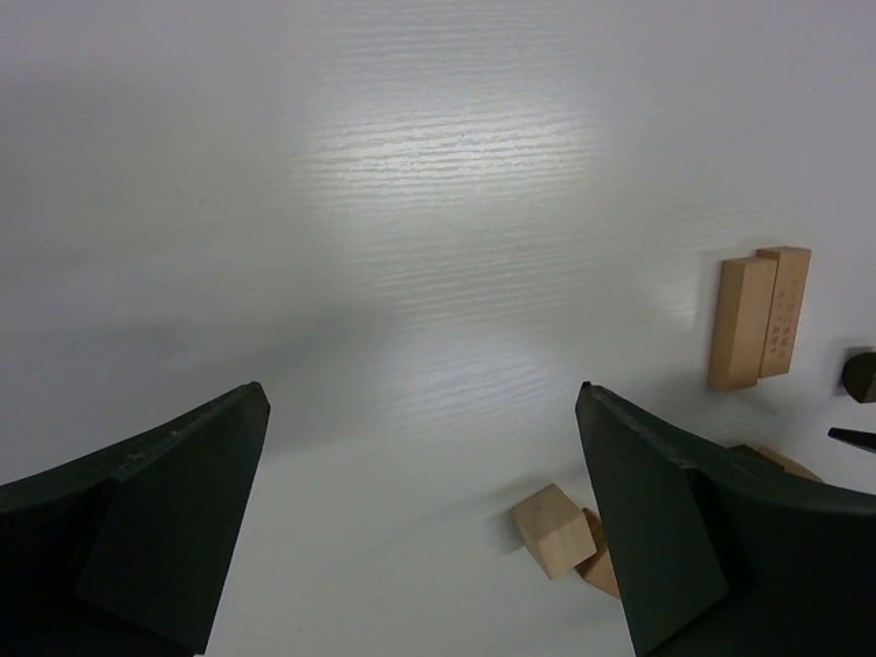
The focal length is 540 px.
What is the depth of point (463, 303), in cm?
24.7
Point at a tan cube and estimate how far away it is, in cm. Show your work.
Position in the image: (555, 530)
Edge pixels: (533, 496), (576, 564)
Apparent span = sqrt((576 - 533)**2 + (564 - 496)**2) = 80 px
Physical span ~ 4.0 cm
Distance = focal length * physical span / apparent span = 540 * 4.0 / 80 = 27.0 cm
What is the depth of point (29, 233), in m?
0.182
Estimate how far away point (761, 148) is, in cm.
28.2
